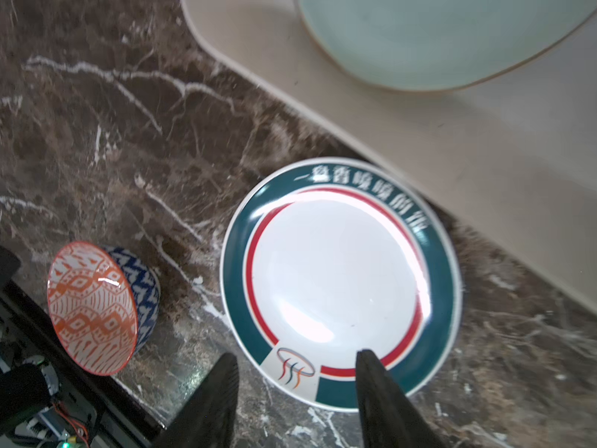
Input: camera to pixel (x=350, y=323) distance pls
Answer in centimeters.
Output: 20.1 centimeters
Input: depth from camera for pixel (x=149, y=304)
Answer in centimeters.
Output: 22.7 centimeters
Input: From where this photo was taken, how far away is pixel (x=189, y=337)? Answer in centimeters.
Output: 26.8 centimeters
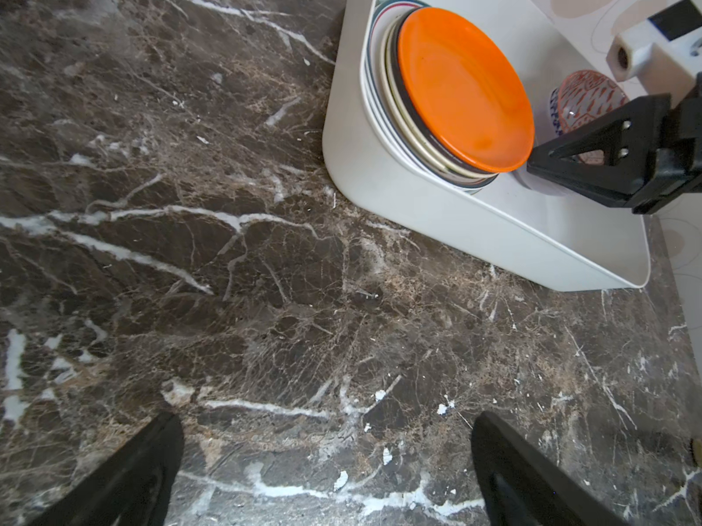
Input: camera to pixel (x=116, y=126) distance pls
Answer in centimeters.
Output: 16.8 centimeters
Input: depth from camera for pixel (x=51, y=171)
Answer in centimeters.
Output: 14.7 centimeters
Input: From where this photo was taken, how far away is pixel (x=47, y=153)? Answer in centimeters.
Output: 14.8 centimeters
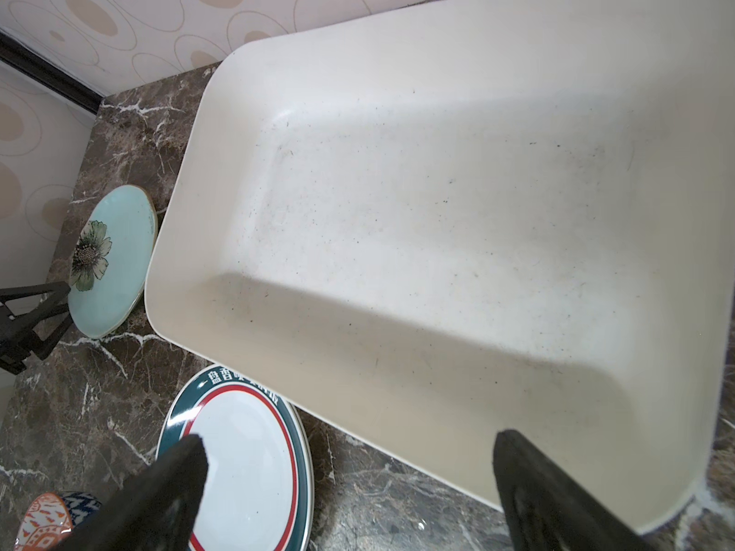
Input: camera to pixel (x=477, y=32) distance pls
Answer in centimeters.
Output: 20.7 centimeters
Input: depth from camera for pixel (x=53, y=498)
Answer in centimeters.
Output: 29.9 centimeters
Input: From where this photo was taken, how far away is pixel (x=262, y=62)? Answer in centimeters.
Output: 26.3 centimeters
